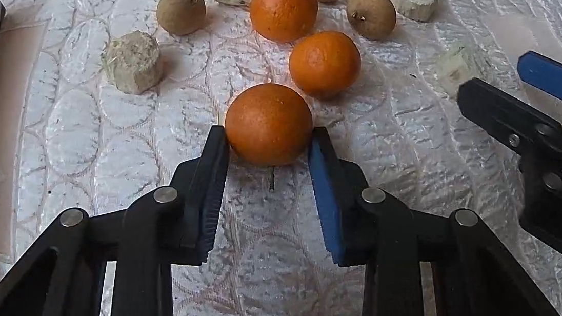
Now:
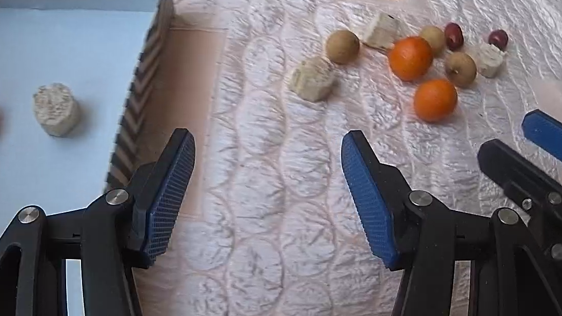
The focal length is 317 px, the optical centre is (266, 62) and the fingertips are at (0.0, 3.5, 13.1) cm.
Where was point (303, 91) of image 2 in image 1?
[117, 82]
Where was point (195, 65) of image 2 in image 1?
[13, 70]
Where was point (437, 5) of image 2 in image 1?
out of view
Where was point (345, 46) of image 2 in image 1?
[174, 10]
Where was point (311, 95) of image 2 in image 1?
[129, 85]
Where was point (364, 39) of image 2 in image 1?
out of view
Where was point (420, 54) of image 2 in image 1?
out of view
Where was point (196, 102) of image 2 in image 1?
[6, 116]
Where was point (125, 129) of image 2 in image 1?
out of view
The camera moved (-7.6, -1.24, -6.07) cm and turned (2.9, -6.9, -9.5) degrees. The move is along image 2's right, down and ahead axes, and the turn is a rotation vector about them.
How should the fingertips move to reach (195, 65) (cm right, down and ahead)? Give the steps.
Same point in image 1: (13, 70)
Lens distortion: too large to triangulate
Estimated depth: about 21.3 cm
Right of the camera: about -4.9 cm
Down from the camera: about 0.3 cm
From the fingertips = (right, down, depth) - fingertips = (-4.9, 0.3, 21.3) - (0.0, 3.5, 13.1) = (-4.9, -3.2, 8.2) cm
If I closed now, would that point be between the fingertips? no
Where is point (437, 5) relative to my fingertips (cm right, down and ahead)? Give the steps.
Same point in image 1: out of view, so can't triangulate
Estimated depth: about 28.6 cm
Right of the camera: about 17.5 cm
Down from the camera: about -5.8 cm
From the fingertips = (right, down, depth) - fingertips = (17.5, -5.8, 28.6) - (0.0, 3.5, 13.1) = (17.5, -9.3, 15.5) cm
If I closed now, would that point be between the fingertips? no
